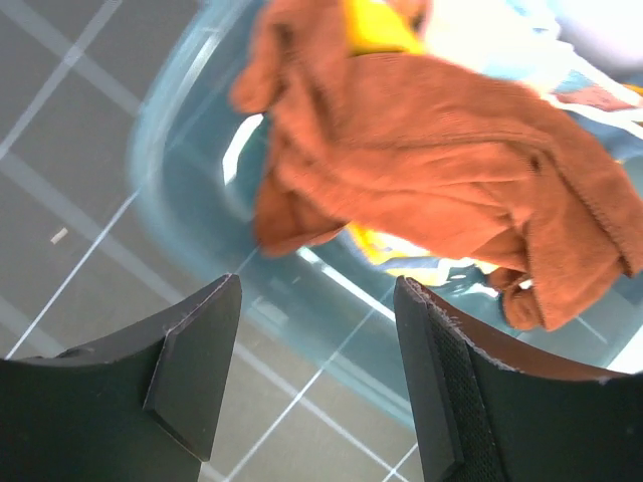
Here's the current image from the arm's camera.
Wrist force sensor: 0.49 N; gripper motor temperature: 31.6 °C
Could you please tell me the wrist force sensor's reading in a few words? 0.49 N
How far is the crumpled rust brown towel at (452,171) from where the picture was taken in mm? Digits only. 236
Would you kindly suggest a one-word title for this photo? Fabrics
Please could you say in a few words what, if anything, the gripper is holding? Nothing at all
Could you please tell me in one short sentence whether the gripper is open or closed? The gripper is open.
